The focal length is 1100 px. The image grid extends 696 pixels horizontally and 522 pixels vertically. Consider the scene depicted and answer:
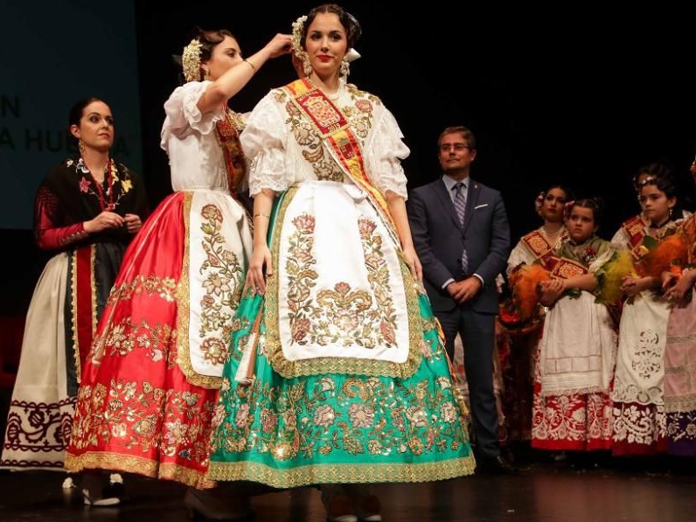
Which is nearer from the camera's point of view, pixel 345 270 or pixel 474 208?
pixel 345 270

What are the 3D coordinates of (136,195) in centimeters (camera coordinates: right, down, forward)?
(-87, -27, 452)

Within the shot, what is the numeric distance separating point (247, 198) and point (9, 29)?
3.66 meters

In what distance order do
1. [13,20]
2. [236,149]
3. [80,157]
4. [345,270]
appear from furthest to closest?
[13,20]
[80,157]
[236,149]
[345,270]

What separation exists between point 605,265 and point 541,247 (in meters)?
0.77

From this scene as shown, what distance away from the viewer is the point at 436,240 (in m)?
5.19

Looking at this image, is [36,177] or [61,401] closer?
[61,401]

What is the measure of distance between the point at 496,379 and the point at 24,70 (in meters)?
3.52

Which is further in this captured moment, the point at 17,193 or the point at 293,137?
the point at 17,193

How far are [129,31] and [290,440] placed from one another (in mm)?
4845

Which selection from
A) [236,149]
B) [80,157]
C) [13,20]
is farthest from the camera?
[13,20]

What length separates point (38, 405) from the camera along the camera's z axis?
4.35 metres

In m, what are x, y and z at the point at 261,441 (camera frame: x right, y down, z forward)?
(-0.24, 0.49, 2.99)

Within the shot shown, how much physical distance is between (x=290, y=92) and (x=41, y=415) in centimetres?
182

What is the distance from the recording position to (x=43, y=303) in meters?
4.38

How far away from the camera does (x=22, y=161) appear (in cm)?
692

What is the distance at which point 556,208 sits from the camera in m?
6.08

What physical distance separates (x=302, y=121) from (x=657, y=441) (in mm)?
2539

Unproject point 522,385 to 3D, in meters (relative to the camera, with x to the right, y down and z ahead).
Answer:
(0.96, 0.68, 6.05)

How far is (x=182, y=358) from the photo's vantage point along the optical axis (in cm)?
344

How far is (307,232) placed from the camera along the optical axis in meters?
3.21

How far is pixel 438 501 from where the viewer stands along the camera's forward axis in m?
3.68

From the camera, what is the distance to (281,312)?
3.14 metres
